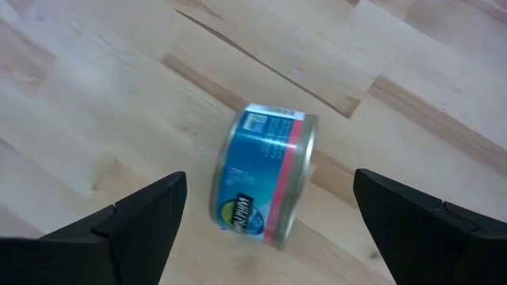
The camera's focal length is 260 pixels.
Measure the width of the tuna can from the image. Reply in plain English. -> The tuna can has a width of 1.7 inches.
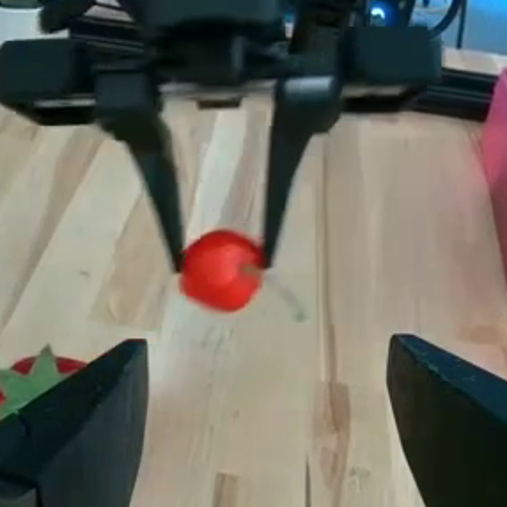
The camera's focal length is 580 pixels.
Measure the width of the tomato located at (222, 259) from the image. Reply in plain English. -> The tomato located at (222, 259) has a width of 1.4 inches.
